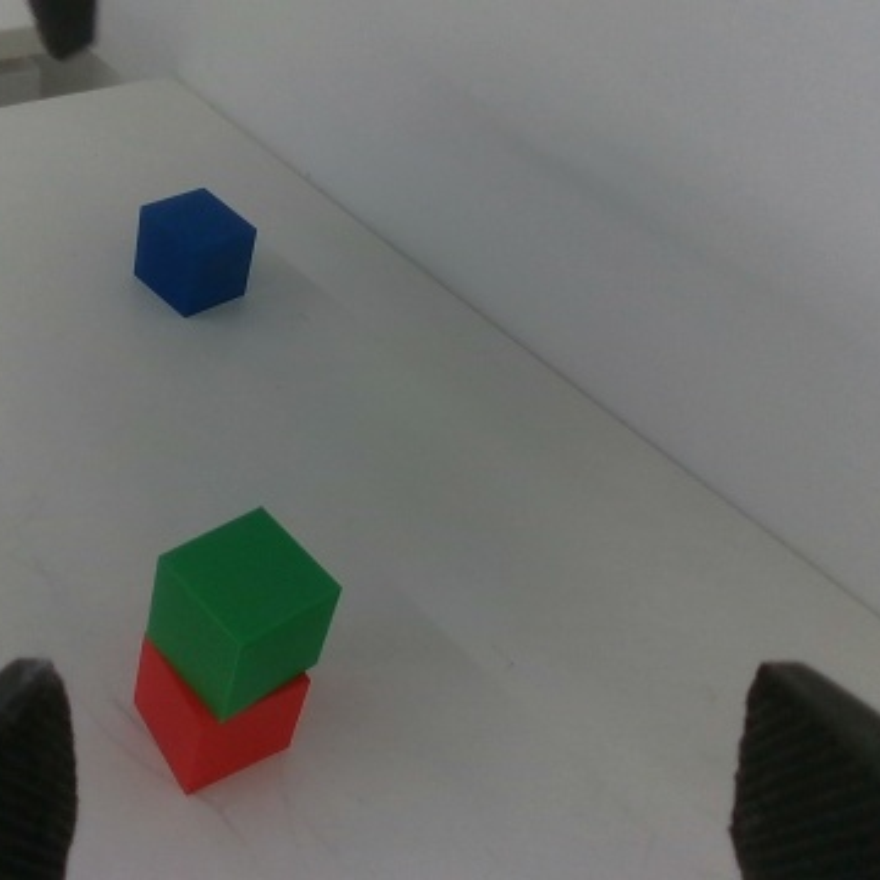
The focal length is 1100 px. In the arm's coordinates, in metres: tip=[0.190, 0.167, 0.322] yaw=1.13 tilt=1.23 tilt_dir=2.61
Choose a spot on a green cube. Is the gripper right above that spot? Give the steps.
Green cube: pixel (243, 587)
Going straight down, the gripper lands: below the picture
Error right in the picture ~ 0.004 m
Error up in the picture ~ 0.207 m
Picture right, in the arm's axes = (cos(yaw), sin(yaw)) = (cos(1.13), sin(1.13)) = (0.427, 0.904)
Picture up, in the arm's axes = (-sin(yaw), cos(yaw)) = (-0.904, 0.427)
Move = error right * picture right + error up * picture up = 0.004 * (0.427, 0.904) + 0.207 * (-0.904, 0.427) = (-0.185, 0.092) m
New position = tip + move = (0.190, 0.167) + (-0.185, 0.092) = (0.005, 0.259) m
Distance to move = sqrt((-0.185)**2 + 0.092**2) = 0.207 m
Lined up (within 0.02 m)? 0.207 >= 0.02, so no
